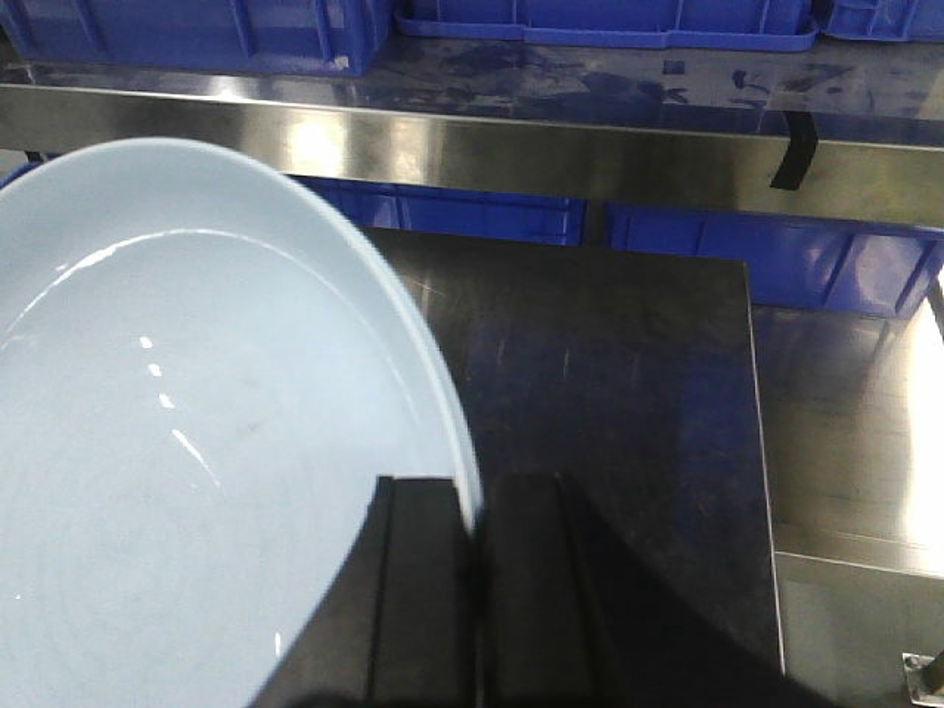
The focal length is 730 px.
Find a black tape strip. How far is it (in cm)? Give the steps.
Pixel: (794, 148)
Endpoints: (788, 189), (804, 113)
Size in the image = sqrt((804 - 788)**2 + (189 - 113)**2) = 78 px
Actual size ~ 5.6 cm
Depth = focal length * actual size / size in the image = 730 * 5.6 / 78 = 52.4 cm
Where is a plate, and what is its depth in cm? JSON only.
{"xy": [177, 443], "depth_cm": 17.1}
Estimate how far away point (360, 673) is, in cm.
7.5
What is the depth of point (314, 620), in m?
0.08
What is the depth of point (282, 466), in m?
0.16
